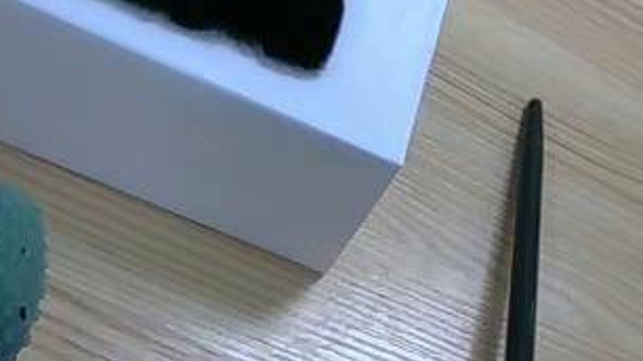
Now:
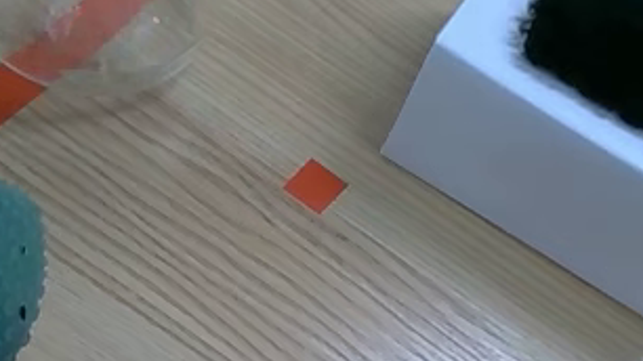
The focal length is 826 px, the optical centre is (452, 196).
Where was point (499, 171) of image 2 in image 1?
[49, 105]
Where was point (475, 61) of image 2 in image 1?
out of view
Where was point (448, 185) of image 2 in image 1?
[4, 133]
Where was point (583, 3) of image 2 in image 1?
out of view
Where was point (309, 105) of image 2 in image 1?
out of view
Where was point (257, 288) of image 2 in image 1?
out of view
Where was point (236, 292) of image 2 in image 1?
out of view
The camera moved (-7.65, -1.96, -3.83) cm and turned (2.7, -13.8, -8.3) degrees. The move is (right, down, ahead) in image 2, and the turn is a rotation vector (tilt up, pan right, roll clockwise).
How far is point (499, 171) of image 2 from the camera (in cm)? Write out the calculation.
Match in image 1: (49, 105)
Lens distortion: small
Without the rotation = (49, 105) rotated by (-2.7, 13.8, 8.3) degrees = (287, 111)
Parallax in x = 287 - 499 = -212 px
Pixels from centre = 287 - 452 = -165 px
Depth = (focal length * move right - pixels from centre * move ahead) / parallax = (826 * (-7.65) - (-165) * (-3.83)) / (-212) = (-6318.9 - 631.95) / (-212) = -6950.85 / (-212) = 32.8 cm
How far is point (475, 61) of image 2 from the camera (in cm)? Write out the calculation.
Match in image 1: out of view, so can't triangulate
Estimated depth ~ 29.1 cm
